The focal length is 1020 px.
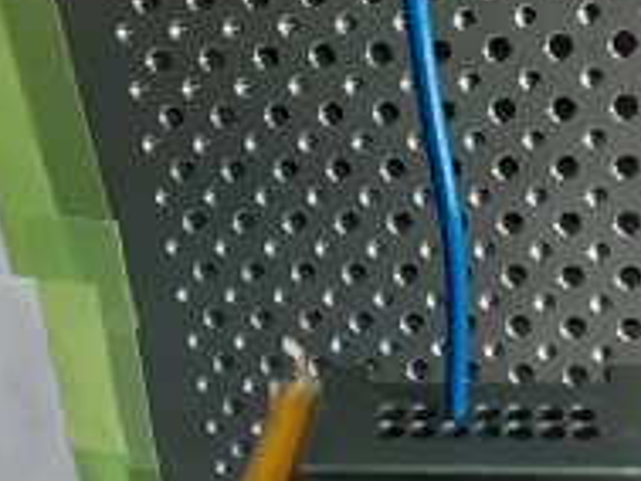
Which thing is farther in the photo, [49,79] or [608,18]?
[49,79]

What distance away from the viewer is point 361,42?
341 mm

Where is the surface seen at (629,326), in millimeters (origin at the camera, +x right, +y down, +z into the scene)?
(109, 31, 350)

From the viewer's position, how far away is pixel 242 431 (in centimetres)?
42.3

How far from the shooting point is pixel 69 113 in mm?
391

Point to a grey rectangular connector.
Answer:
[486, 452]

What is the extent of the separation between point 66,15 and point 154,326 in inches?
4.79

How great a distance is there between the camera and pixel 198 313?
0.407m

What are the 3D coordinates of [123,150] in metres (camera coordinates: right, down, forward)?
(-0.071, -0.033, 0.389)

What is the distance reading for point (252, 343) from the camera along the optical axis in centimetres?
40.4

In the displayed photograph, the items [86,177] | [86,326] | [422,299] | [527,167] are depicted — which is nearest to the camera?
[527,167]

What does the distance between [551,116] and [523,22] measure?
0.032 metres

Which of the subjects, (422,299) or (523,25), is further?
(422,299)

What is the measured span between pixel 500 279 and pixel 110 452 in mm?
195

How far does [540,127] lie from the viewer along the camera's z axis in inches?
12.98

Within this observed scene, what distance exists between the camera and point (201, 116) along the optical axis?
1.222 ft

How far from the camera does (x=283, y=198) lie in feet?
1.226

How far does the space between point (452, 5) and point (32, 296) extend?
213 millimetres
